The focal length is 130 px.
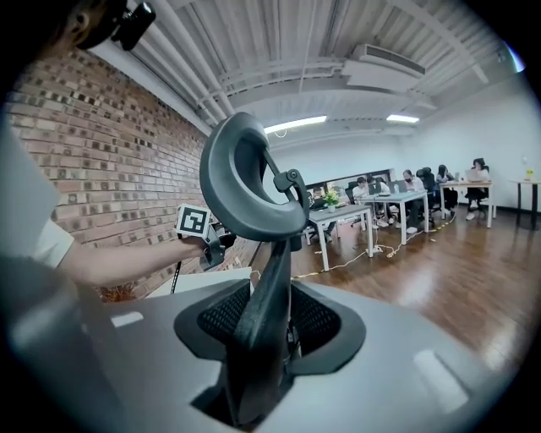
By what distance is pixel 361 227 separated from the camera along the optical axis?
2.836 m

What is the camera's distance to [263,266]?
2.244 metres

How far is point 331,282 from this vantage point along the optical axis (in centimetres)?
138.7

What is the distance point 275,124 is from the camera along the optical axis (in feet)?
6.462

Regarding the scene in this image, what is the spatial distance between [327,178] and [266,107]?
2.438 meters

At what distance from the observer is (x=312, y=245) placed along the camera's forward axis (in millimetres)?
2661

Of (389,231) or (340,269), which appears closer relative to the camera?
(340,269)

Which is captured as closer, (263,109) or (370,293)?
(370,293)

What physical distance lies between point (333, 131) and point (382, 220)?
8.182ft

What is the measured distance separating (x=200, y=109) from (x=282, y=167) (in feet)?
8.090

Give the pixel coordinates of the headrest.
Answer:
(244,177)

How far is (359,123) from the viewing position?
105.75 inches

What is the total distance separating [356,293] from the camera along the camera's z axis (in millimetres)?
1081

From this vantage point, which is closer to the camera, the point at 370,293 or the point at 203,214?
the point at 203,214

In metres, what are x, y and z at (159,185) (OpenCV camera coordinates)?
(-0.869, -0.244, 0.789)

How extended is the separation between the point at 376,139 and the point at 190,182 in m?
5.182

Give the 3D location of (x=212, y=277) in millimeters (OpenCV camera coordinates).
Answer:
(-352, 362, 683)

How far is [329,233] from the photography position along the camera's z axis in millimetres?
2698
